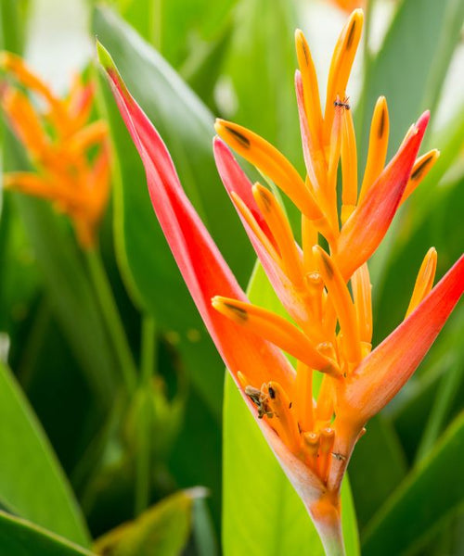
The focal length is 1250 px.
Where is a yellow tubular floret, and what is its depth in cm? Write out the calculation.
Location: (341, 66)
Endpoints: (326, 142), (357, 9)
Span in pixels = √((357 − 326)² + (142 − 9)²) = 137 px
Physical span ≈ 3.3 cm
Depth = focal length × physical span / span in pixels = 1250 × 3.3 / 137 = 30.1 cm
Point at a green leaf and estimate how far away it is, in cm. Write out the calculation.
Location: (138, 209)
Endpoints: (110, 12), (216, 412)
Span in pixels = √((216 − 110)² + (412 − 12)²) = 414 px
Physical span ≈ 15.5 cm
Depth = focal length × physical span / span in pixels = 1250 × 15.5 / 414 = 46.8 cm
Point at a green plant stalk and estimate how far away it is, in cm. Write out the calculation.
Location: (146, 413)
Endpoints: (138, 513), (149, 315)
Span in pixels = √((149 − 138)² + (513 − 315)²) = 198 px
Physical span ≈ 7.9 cm
Depth = focal length × physical span / span in pixels = 1250 × 7.9 / 198 = 49.9 cm
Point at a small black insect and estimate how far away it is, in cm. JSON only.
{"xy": [260, 401], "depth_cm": 29.4}
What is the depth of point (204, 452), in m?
0.55
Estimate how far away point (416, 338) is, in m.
0.29
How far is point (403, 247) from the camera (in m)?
0.59
